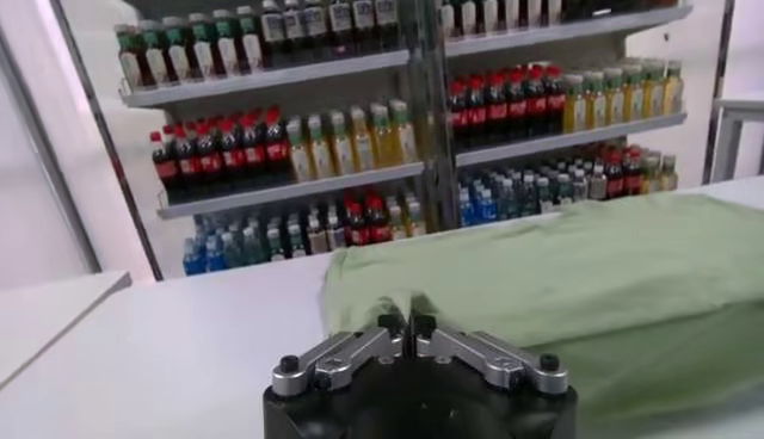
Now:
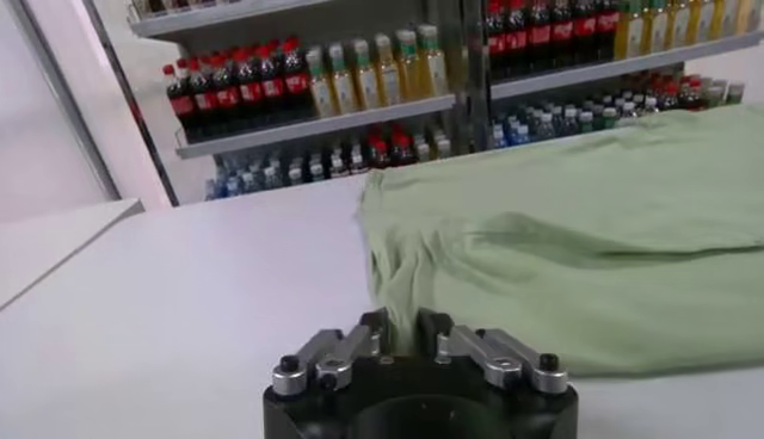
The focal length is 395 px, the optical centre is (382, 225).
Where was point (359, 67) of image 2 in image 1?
[336, 137]
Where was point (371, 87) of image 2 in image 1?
[347, 155]
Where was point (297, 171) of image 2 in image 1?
[275, 231]
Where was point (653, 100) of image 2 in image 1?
[600, 168]
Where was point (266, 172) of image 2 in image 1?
[245, 232]
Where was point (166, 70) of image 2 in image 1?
[153, 137]
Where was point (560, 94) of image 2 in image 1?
[519, 161]
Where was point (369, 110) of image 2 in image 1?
[344, 175]
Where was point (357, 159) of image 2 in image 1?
[333, 220]
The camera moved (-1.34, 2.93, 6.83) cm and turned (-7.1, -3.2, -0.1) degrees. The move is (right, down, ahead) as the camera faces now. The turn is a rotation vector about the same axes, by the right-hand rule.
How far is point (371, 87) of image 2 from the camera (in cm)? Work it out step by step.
Match in image 1: (347, 155)
Lens distortion: small
With the camera's turn undone = (347, 155) rotated by (7.1, 3.2, 0.1) degrees = (369, 103)
Parallax in y = 103 - 87 = 16 px
Pixels from centre = 103 - 225 = -122 px
Depth = (focal length * move down - pixels from centre * move ahead) / parallax = (395 * 2.93 - (-122) * 6.83) / 16 = (1157.35 - (-833.26)) / 16 = 1990.61 / 16 = 124.4 cm
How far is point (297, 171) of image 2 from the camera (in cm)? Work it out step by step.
Match in image 1: (275, 231)
Lens distortion: small
With the camera's turn undone = (275, 231) rotated by (7.1, 3.2, 0.1) degrees = (298, 182)
Parallax in y = 182 - 171 = 11 px
Pixels from centre = 182 - 225 = -43 px
Depth = (focal length * move down - pixels from centre * move ahead) / parallax = (395 * 2.93 - (-43) * 6.83) / 11 = (1157.35 - (-293.69)) / 11 = 1451.04 / 11 = 131.9 cm
